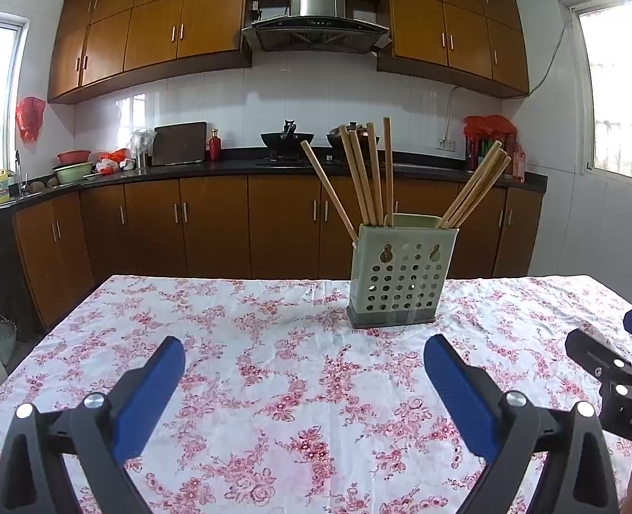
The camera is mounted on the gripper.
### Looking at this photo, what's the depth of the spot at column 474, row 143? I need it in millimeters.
I'd estimate 1814 millimeters.

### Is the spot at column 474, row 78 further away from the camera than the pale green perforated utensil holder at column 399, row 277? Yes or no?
yes

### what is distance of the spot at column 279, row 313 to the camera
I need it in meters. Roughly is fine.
0.41 meters, roughly.

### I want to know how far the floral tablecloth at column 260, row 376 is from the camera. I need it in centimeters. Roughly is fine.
29 centimeters or so.

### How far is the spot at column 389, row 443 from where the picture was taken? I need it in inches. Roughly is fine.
Somewhere near 8 inches.

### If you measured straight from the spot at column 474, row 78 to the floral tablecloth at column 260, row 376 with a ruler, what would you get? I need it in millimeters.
Roughly 2170 millimeters.

